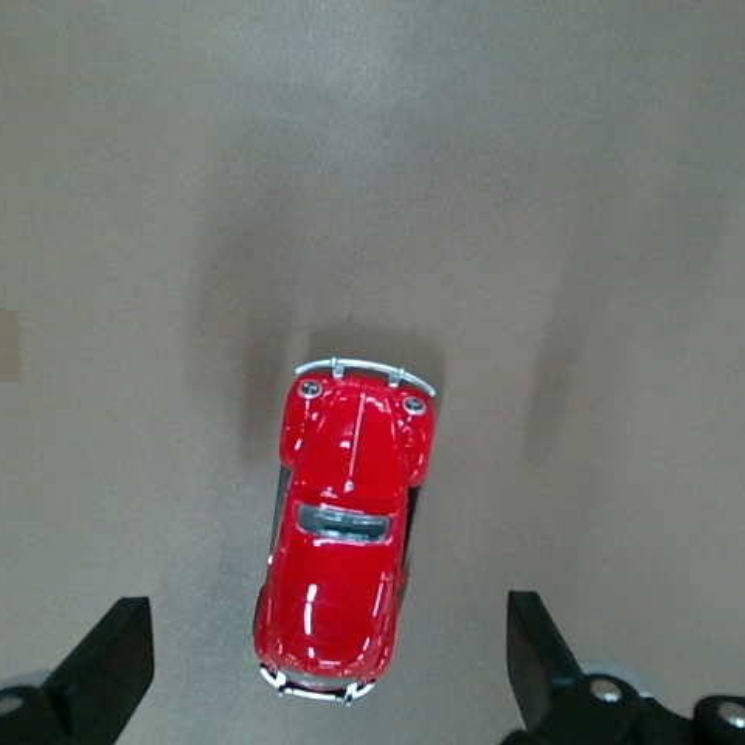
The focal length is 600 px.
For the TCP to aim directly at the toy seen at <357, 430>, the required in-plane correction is 1 centimeter to the right and 5 centimeters up.
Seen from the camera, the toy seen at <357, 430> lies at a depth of 17 centimeters.
